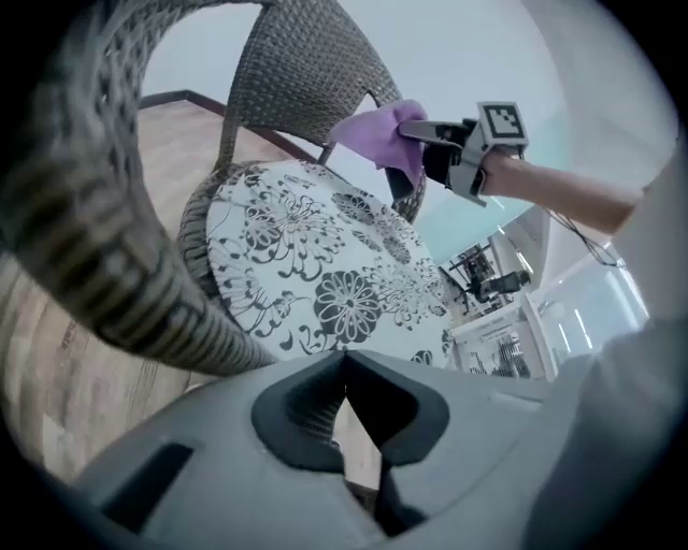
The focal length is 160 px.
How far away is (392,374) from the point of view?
72 mm

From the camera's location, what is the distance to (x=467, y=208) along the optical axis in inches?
54.03

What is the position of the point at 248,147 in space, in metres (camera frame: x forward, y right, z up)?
(0.850, -0.654, 0.850)

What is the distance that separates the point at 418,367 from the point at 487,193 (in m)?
0.265

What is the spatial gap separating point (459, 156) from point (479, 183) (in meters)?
0.052

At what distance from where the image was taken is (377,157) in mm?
217

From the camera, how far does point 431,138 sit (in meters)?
0.177

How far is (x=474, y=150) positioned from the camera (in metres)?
0.144

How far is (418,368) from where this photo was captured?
7.4 centimetres

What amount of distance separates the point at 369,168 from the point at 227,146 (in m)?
1.315

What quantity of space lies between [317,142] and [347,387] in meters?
0.405

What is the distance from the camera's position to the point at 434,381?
0.061m

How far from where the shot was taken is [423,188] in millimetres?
372

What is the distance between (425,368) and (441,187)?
5.477 ft

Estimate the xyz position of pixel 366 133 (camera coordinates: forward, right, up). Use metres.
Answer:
(0.197, 0.032, 0.206)

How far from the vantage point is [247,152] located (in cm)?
82.8

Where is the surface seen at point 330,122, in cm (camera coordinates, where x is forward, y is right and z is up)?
(26.1, -2.9, 30.4)
